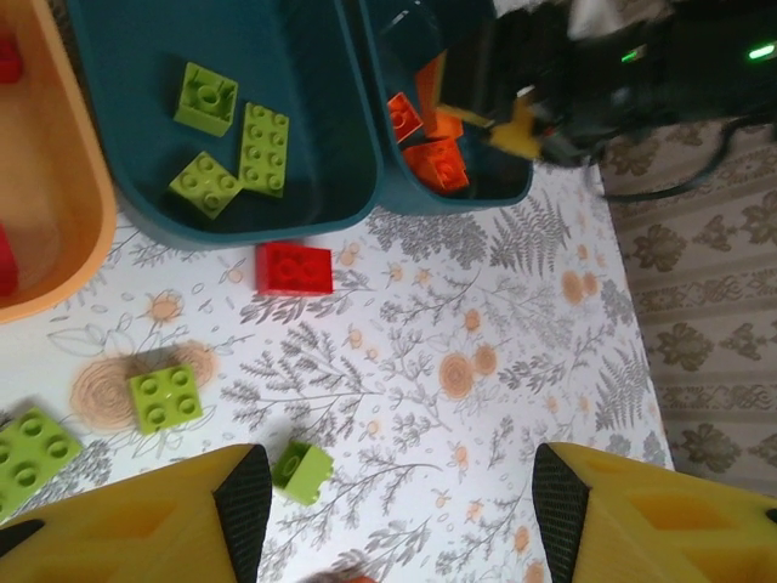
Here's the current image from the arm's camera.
If the lime square brick @ (165, 397) is struck on the side facing toward the red lego @ (289, 270), which way does it get knocked from the camera's view, left or right? -> left
Turn the picture a quarter turn clockwise: would the lime square brick @ (165, 397) be below or above the red lego @ (289, 270)? -> above
